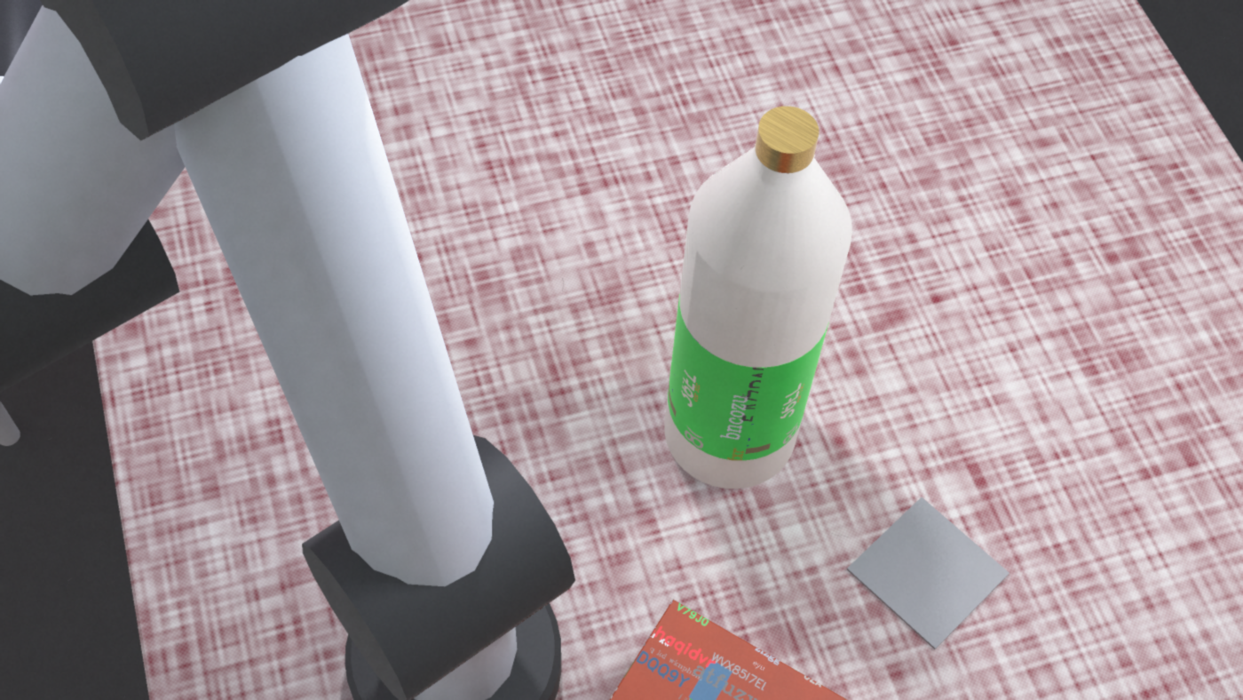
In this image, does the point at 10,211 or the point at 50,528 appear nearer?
the point at 10,211

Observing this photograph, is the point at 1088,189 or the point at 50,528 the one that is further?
the point at 50,528

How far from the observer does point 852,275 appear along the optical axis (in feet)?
3.574

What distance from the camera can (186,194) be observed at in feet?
3.633

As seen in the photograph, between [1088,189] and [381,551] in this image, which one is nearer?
[381,551]

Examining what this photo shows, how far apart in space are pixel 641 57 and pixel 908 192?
9.18 inches

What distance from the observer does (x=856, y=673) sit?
936 millimetres

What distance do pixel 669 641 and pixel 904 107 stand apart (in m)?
0.501

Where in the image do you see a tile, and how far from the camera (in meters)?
[928, 572], 0.970 meters

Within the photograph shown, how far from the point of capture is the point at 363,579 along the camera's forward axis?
74.2cm

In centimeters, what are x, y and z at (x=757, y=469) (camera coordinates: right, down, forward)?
(8.7, 7.6, 98.0)

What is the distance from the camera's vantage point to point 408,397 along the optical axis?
2.165 ft

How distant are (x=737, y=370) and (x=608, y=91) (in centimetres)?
37.2

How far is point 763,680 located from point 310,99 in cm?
45.7

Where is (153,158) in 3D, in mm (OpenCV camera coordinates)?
(-174, -71, 571)

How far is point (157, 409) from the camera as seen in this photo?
1016 millimetres

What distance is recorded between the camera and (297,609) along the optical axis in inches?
37.25

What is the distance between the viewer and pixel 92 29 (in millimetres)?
496
